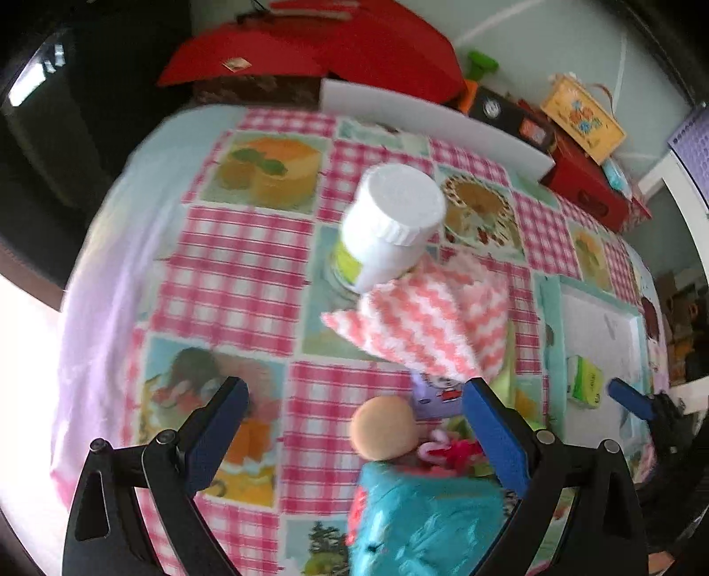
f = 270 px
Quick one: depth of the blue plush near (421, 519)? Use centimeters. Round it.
Roughly 10 cm from the viewpoint.
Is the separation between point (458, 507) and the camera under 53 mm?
No.
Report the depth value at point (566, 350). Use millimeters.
Looks like 241 mm.
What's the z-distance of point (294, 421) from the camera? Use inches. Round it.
It's about 7 in away.
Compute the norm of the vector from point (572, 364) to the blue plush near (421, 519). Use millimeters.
~239 mm
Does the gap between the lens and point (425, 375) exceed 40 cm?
No.
